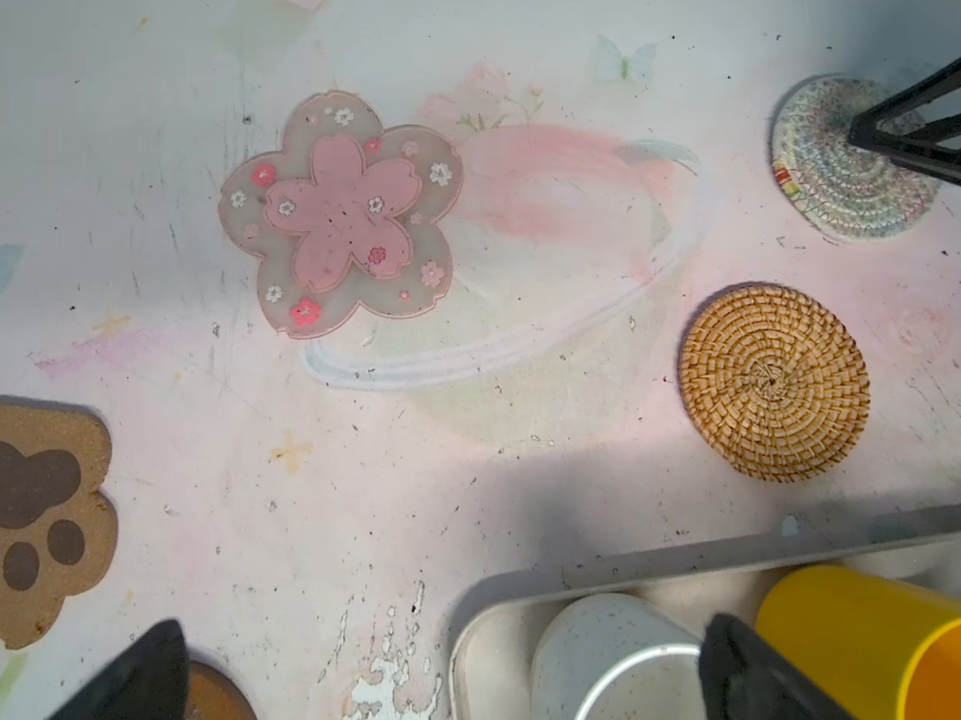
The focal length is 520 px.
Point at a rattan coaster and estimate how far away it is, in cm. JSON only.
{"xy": [774, 383], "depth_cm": 30.5}
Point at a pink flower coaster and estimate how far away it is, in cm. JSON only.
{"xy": [333, 205], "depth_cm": 33.1}
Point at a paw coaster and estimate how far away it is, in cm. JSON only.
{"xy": [12, 526], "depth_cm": 29.4}
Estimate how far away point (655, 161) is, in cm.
33.6
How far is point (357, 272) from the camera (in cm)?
32.2
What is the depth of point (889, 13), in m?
0.36
